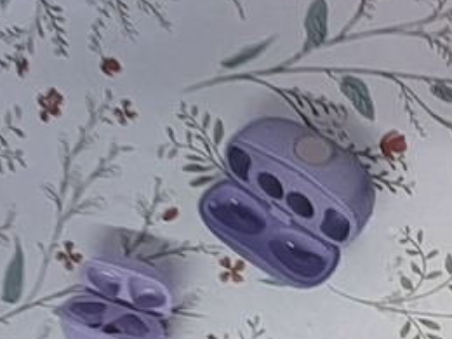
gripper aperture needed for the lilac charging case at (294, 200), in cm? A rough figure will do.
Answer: 6 centimetres
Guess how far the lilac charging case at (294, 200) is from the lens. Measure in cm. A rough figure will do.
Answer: 23 centimetres
